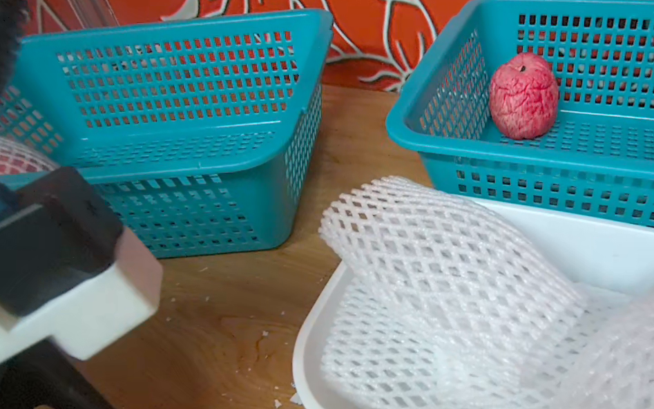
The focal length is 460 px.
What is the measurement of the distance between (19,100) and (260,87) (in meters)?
0.238

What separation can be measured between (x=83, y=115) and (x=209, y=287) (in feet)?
1.033

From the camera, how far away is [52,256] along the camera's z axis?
163 millimetres

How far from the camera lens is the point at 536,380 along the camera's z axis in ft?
0.624

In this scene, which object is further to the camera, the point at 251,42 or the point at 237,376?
the point at 251,42

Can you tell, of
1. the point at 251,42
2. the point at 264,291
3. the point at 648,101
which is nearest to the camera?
the point at 264,291

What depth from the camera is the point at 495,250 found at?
0.219m

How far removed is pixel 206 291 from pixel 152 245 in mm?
57

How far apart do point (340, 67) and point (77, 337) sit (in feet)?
1.723

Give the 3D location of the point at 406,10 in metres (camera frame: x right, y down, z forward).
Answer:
(0.097, -0.210, 0.547)

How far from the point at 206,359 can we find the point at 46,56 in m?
0.394

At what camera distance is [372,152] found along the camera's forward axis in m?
0.493

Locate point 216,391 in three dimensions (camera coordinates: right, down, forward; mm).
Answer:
(-66, 113, 322)

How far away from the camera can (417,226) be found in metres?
0.239

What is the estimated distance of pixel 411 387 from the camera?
0.767 ft

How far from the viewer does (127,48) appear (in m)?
0.565

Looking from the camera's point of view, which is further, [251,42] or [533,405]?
[251,42]

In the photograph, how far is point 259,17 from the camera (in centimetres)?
52.1

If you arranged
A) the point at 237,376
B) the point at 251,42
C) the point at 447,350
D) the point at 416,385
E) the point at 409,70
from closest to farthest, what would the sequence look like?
1. the point at 447,350
2. the point at 416,385
3. the point at 237,376
4. the point at 251,42
5. the point at 409,70

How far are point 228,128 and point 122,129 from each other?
0.120 meters

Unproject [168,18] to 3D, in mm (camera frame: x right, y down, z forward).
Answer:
(-212, -248, 767)

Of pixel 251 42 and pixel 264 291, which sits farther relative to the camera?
pixel 251 42

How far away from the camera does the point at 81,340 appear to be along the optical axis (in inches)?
6.89
